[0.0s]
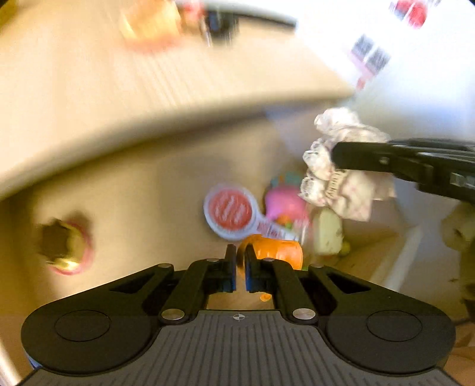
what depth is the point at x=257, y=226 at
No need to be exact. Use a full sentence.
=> The z-distance from the camera to the point at x=257, y=226 is 26 cm.
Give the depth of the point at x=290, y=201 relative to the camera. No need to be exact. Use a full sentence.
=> As far as I can tell, the point at x=290, y=201 is 27 cm from the camera.
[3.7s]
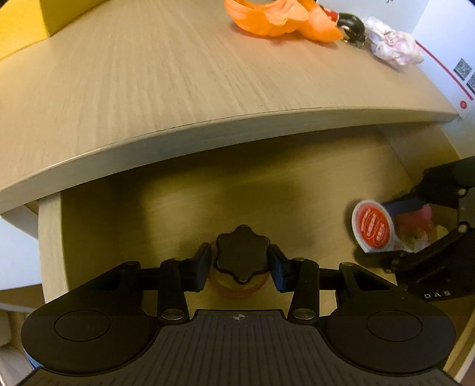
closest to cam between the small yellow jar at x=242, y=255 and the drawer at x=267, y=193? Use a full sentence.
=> Looking at the small yellow jar at x=242, y=255 and the drawer at x=267, y=193, what sits nearer the lens is the small yellow jar.
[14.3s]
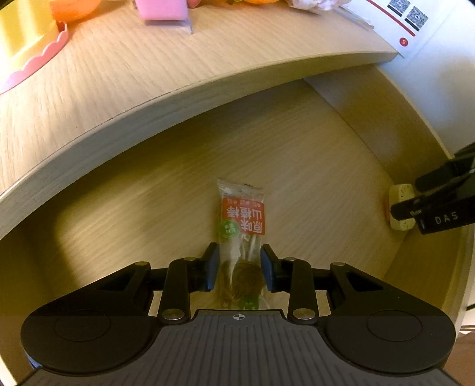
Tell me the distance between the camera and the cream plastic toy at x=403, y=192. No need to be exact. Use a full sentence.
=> The range from the camera to the cream plastic toy at x=403, y=192 is 21 cm.
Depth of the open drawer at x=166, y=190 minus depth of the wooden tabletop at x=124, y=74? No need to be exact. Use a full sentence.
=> The open drawer at x=166, y=190 sits deeper in the scene than the wooden tabletop at x=124, y=74, by 11 cm.
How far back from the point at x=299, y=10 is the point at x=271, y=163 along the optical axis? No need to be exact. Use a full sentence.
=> The range offset of the point at x=271, y=163 beyond the point at x=299, y=10 is 8 cm.
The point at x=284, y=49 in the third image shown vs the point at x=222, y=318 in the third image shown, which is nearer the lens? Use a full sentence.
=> Weighing the point at x=284, y=49 in the third image shown against the point at x=222, y=318 in the third image shown for camera distance, the nearer is the point at x=222, y=318 in the third image shown.
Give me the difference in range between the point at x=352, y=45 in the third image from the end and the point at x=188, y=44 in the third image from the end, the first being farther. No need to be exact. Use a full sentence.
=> Relative to the camera, the point at x=352, y=45 in the third image from the end is deeper than the point at x=188, y=44 in the third image from the end by 5 cm.
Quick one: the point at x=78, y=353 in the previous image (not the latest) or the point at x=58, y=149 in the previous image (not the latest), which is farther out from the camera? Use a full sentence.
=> Between the point at x=58, y=149 in the previous image (not the latest) and the point at x=78, y=353 in the previous image (not the latest), the greater distance from the camera belongs to the point at x=58, y=149 in the previous image (not the latest).
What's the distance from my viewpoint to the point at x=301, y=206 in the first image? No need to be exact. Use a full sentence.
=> The point at x=301, y=206 in the first image sits 27 cm from the camera.
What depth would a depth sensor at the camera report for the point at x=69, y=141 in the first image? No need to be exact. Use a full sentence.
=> The z-distance from the camera to the point at x=69, y=141 in the first image is 11 cm.
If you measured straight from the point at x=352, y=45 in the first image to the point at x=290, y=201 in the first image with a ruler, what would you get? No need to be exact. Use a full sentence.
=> The 3D distance between the point at x=352, y=45 in the first image and the point at x=290, y=201 in the first image comes to 25 cm.
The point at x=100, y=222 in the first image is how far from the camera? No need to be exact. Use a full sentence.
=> In camera coordinates, the point at x=100, y=222 in the first image has a depth of 21 cm.
